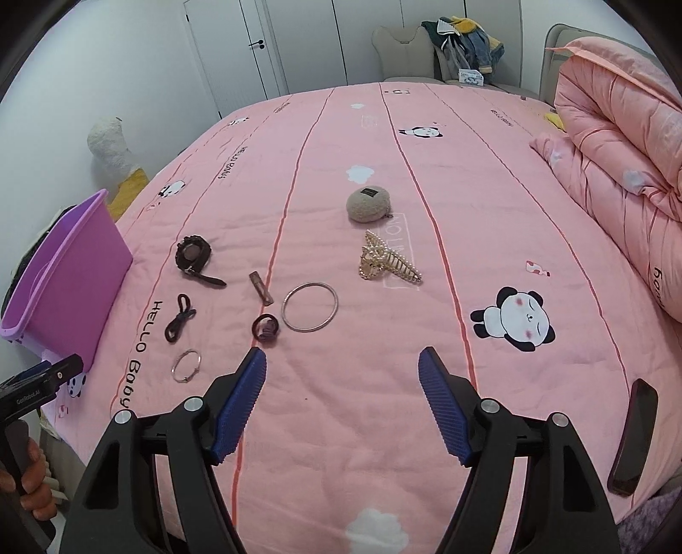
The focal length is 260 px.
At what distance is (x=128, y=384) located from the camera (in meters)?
0.282

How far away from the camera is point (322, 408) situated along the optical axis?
0.248 m

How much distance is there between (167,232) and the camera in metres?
0.493

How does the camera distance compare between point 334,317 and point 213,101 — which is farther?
point 213,101

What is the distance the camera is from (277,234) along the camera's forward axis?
0.421 m

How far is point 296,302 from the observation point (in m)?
0.333

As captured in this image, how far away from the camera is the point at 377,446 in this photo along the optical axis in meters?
0.217

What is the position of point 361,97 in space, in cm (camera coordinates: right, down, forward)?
(8.1, -84.5, 91.7)

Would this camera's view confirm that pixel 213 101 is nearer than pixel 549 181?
No

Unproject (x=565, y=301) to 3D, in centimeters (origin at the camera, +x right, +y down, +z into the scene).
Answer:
(31.1, 1.4, 26.8)

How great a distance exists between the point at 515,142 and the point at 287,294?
0.776 m

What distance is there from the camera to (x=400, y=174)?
1.597ft

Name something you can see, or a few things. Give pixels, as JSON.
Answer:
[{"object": "dark phone", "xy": [633, 434]}, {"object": "larger bangle", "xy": [310, 306]}, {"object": "folded pink quilt", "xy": [617, 141]}]

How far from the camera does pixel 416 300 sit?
0.309 metres

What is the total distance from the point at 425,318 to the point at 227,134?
106.2cm

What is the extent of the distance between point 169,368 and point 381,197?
0.400 meters

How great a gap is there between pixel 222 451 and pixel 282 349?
237 mm

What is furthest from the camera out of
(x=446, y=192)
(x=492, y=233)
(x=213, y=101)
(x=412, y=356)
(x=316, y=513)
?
(x=213, y=101)
